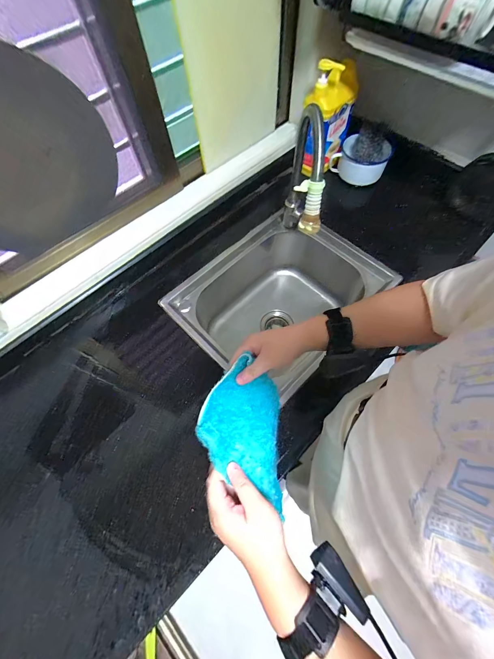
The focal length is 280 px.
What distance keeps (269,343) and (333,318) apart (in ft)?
0.352

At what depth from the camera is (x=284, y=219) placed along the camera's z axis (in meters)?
0.834

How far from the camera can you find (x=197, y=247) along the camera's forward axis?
0.846 metres

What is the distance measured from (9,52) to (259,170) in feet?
2.084

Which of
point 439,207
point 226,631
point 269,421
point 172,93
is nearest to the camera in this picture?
point 269,421

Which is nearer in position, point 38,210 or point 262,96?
point 38,210

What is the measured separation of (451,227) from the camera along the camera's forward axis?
83.3 centimetres

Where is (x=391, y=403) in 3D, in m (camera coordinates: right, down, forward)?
(0.167, 0.085, 0.321)

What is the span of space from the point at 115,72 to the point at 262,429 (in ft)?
2.255

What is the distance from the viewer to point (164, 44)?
85.7 centimetres

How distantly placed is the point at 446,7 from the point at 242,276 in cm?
72.4

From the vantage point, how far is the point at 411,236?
0.899m

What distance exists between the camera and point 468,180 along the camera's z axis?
73.7 cm

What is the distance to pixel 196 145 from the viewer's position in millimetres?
747

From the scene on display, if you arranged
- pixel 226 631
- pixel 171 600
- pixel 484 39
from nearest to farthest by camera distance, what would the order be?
pixel 171 600 < pixel 484 39 < pixel 226 631

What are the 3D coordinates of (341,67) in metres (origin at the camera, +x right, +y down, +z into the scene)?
(0.238, -0.657, 0.694)

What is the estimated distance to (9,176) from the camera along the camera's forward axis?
587 millimetres

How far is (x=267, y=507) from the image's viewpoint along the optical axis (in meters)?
0.320

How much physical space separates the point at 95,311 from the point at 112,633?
633 millimetres

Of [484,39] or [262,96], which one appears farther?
[262,96]

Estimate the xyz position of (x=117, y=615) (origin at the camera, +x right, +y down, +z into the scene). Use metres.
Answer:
(-0.215, 0.474, 0.459)

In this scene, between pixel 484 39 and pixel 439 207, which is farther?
pixel 439 207

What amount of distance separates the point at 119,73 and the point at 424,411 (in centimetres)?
73.3
